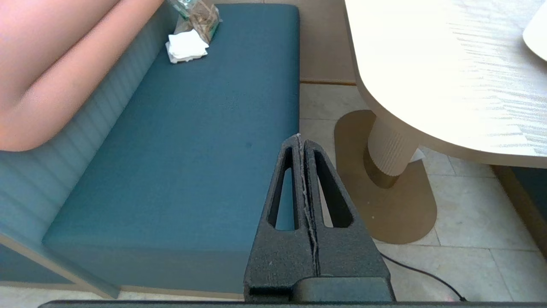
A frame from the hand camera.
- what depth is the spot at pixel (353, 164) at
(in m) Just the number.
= 1.210
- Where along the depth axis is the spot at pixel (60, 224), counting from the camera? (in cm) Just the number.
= 60.5
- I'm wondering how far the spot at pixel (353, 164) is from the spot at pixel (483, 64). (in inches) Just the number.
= 31.1
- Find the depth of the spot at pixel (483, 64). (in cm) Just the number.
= 44.0
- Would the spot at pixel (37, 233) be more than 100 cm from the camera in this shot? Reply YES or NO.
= NO
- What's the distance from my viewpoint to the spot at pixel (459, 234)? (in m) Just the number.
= 1.038
